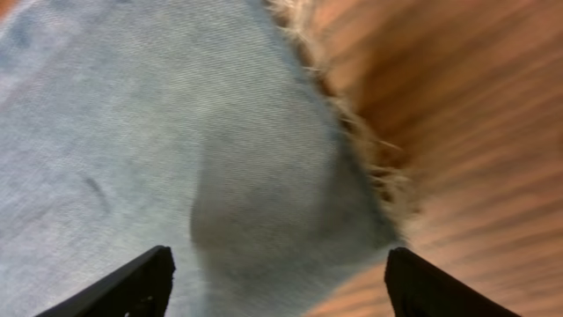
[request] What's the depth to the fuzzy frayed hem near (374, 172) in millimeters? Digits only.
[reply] 104
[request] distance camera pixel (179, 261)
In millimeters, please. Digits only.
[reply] 134
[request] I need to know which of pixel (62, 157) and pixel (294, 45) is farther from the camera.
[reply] pixel (62, 157)
